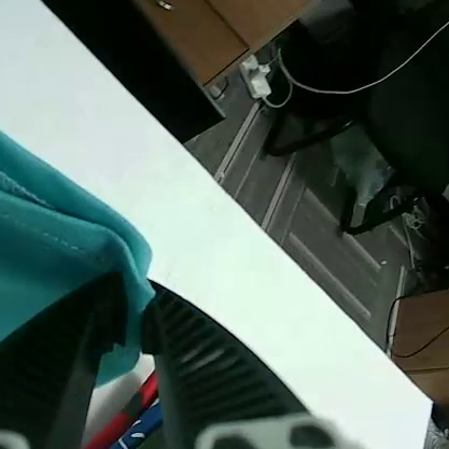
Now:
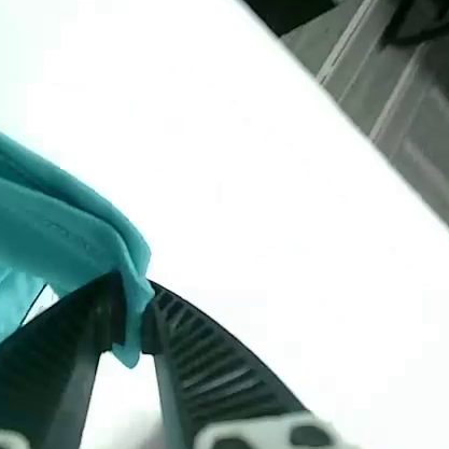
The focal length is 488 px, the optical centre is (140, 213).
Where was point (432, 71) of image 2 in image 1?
[304, 176]
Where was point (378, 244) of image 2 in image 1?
[253, 270]
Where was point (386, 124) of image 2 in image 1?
[272, 220]
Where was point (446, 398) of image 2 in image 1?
[315, 388]
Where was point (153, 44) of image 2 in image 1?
[88, 125]
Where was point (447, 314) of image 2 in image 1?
[308, 324]
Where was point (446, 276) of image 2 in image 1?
[304, 295]
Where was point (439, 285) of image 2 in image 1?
[300, 302]
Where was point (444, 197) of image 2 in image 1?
[327, 279]
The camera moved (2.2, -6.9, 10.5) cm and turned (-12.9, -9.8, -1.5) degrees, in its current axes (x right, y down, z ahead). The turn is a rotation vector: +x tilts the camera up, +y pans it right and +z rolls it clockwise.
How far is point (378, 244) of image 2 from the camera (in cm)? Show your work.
In image 1: (253, 270)
Lens distortion: small
Without the rotation = (253, 270) rotated by (12.9, 9.8, 1.5) degrees = (345, 164)
Shift in y = 164 - 244 = -80 px
Pixels from centre = 164 - 213 = -49 px
Depth = (focal length · move down - pixels from centre · move ahead) / shift = (488 · (-6.9) - (-49) · 10.5) / (-80) = (-3367.2 - (-514.5)) / (-80) = -2852.7 / (-80) = 35.7 cm
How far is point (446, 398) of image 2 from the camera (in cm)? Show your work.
In image 1: (315, 388)
Lens distortion: small
Without the rotation = (315, 388) rotated by (12.9, 9.8, 1.5) degrees = (400, 285)
Shift in y = 285 - 398 = -113 px
Pixels from centre = 285 - 213 = 72 px
Depth = (focal length · move down - pixels from centre · move ahead) / shift = (488 · (-6.9) - 72 · 10.5) / (-113) = (-3367.2 - 756) / (-113) = -4123.2 / (-113) = 36.5 cm
